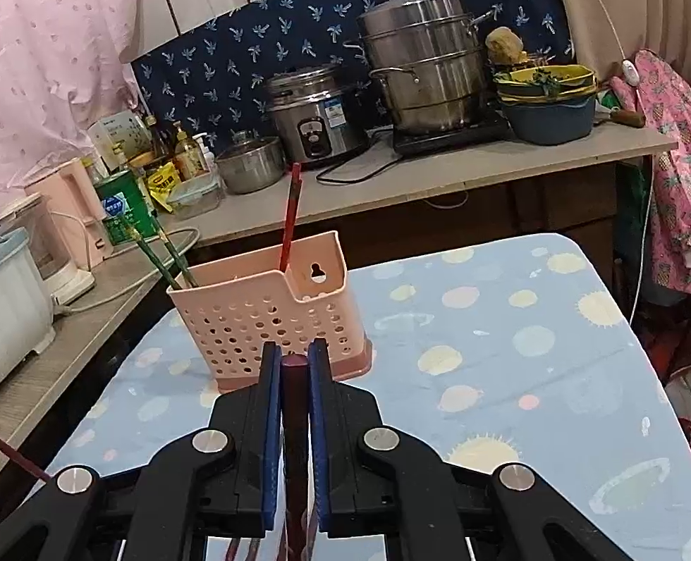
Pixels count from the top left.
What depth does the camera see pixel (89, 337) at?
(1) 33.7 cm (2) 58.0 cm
2
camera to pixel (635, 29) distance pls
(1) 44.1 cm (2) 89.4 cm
2
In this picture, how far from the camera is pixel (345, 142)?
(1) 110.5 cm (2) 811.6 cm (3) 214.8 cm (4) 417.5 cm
1
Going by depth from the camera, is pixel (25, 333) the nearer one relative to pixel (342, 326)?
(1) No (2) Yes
1
